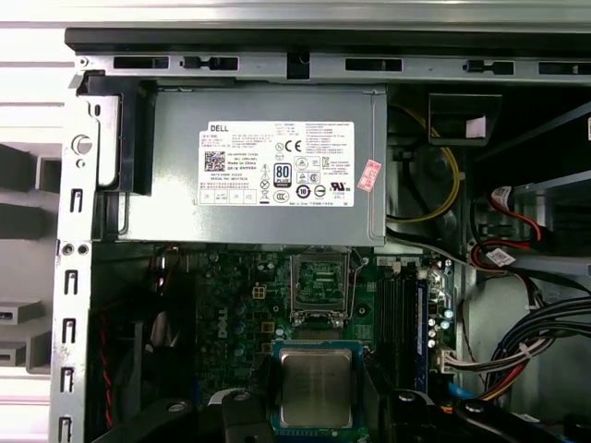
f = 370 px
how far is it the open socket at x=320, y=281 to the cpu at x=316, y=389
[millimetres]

170 millimetres

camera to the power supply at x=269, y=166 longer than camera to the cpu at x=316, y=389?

Yes

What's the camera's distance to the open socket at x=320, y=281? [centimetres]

Maybe 31.8 centimetres.

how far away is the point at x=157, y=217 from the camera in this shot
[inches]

Its depth is about 7.1 inches.

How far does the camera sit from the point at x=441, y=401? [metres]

Close to 0.286 metres.

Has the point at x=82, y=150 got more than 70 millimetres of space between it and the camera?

Yes

